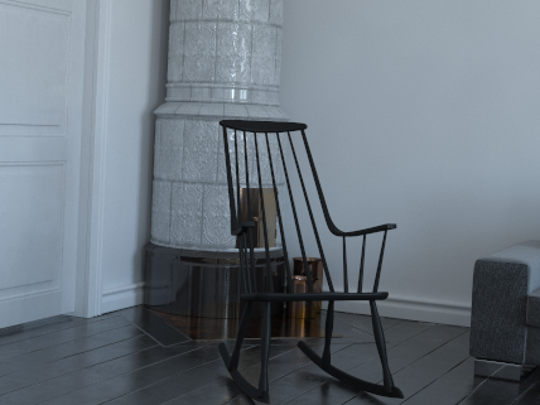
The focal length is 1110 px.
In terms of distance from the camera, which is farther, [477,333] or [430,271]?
[430,271]

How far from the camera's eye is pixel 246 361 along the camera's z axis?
4.66 metres

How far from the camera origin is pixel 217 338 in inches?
201

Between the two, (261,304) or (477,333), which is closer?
(477,333)

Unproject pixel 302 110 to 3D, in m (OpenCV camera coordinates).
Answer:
(0.17, -0.51, 6.10)

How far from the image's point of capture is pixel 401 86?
587 cm

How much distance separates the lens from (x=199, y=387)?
4.15 meters

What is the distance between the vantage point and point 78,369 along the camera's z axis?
14.2 ft

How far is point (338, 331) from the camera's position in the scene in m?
5.46

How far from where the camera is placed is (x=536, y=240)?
544 centimetres

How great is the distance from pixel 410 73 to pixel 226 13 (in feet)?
3.37

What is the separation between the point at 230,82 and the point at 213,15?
35cm

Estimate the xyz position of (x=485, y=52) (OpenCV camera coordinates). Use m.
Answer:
(1.09, -0.76, 5.68)

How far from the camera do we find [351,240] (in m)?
6.02

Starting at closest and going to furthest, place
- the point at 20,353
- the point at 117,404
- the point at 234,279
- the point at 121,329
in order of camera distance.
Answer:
the point at 117,404, the point at 20,353, the point at 121,329, the point at 234,279

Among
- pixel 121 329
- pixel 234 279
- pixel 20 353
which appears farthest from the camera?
pixel 234 279

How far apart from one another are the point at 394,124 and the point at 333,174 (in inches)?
17.0

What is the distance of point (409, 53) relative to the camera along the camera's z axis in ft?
19.2

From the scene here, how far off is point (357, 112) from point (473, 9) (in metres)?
0.81

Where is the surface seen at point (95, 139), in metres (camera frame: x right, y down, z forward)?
(-0.86, -0.31, 5.40)

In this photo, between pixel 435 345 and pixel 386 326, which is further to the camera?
pixel 386 326

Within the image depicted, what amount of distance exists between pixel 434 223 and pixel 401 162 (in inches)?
14.4

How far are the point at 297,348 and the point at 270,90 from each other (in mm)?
1459
